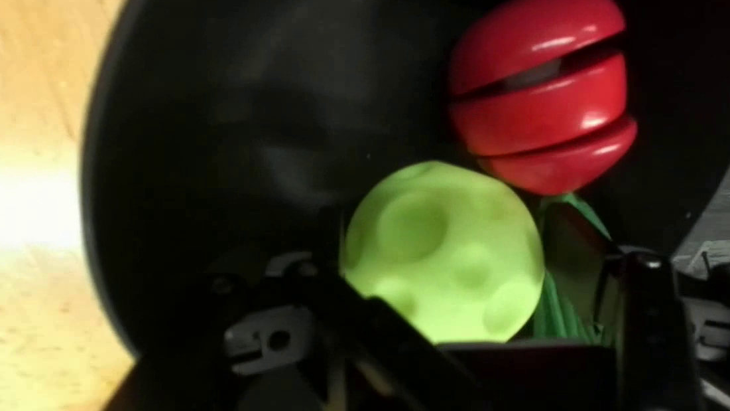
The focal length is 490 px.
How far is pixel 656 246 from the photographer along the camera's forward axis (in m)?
0.17

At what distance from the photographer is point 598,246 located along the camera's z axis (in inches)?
5.41

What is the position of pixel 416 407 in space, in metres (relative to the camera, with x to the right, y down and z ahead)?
(0.008, 0.030, 0.072)

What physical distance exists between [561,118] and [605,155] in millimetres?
19

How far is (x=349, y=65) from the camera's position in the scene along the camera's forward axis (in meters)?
0.15

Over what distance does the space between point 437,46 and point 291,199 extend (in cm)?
7.1

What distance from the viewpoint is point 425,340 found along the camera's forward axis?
0.09 meters

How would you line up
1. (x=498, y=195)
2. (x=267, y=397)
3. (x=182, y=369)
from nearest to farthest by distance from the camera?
(x=182, y=369) → (x=267, y=397) → (x=498, y=195)

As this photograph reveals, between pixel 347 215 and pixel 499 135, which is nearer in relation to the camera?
pixel 499 135

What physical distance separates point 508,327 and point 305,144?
3.42 inches

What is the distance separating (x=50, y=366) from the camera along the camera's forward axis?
0.17 meters

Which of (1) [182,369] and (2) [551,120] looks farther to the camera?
(2) [551,120]

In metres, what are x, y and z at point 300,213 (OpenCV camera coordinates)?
(-0.023, 0.003, 0.170)

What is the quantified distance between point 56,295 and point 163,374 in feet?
0.33

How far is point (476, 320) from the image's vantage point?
142 millimetres

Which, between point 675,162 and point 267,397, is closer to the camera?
point 267,397

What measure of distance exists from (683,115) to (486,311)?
0.294 feet

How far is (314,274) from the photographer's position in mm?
117

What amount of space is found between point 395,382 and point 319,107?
0.10 meters

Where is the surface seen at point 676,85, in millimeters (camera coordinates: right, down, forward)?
(98, -38, 151)

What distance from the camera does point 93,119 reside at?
6.9 cm

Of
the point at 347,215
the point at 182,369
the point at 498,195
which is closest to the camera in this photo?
the point at 182,369

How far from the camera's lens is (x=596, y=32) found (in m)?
0.13
